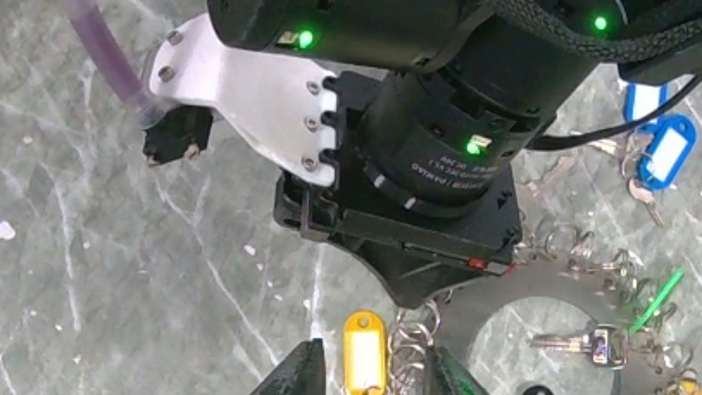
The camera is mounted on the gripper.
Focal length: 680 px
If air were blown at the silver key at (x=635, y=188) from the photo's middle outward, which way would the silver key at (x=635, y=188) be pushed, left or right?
Right.
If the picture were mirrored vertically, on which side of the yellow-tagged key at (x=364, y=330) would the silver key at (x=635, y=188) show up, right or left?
Right.
